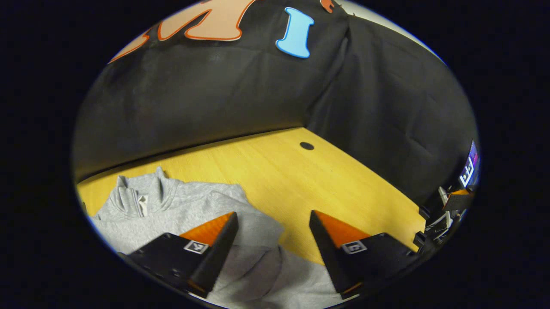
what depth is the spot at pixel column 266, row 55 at 0.262m
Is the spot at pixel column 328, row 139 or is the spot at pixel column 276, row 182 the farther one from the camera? the spot at pixel column 328, row 139
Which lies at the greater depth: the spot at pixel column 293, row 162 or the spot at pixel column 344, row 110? the spot at pixel column 344, row 110
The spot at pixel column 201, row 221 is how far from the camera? 0.165m
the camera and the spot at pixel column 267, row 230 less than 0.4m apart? yes
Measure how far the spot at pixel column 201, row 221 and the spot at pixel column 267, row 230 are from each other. 0.102m
